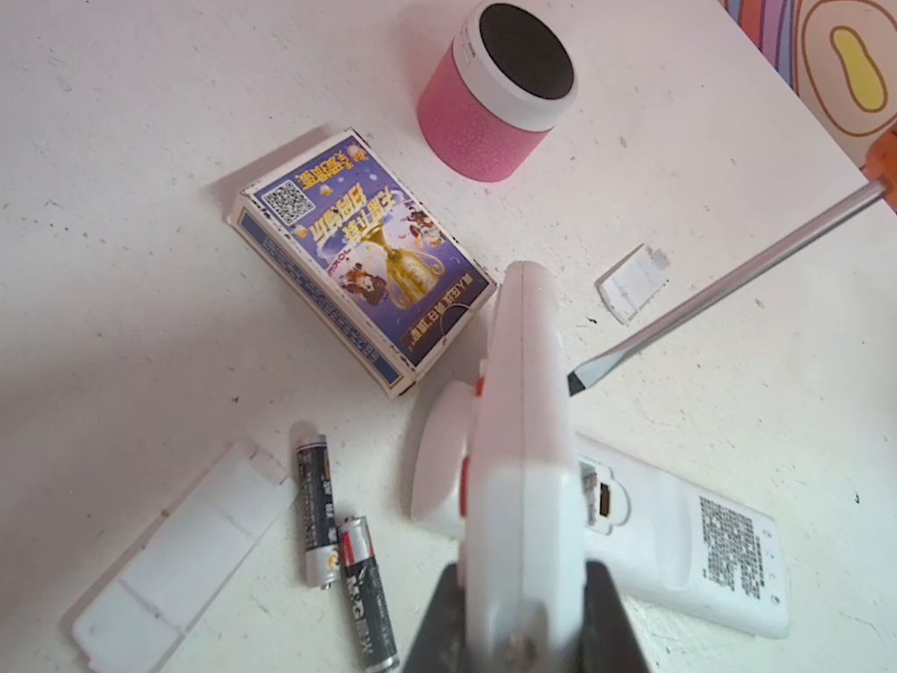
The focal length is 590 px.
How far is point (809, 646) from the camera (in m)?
0.29
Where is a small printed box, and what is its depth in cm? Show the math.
Location: (333, 220)
Edges: (285, 168), (447, 344)
Apparent size = sqrt((447 - 285)^2 + (344 - 168)^2) = 239 px
Actual size ≈ 8.7 cm
Distance = focal length * actual size / apparent size = 590 * 8.7 / 239 = 21.5 cm
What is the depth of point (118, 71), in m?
0.22
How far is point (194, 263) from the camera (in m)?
0.21
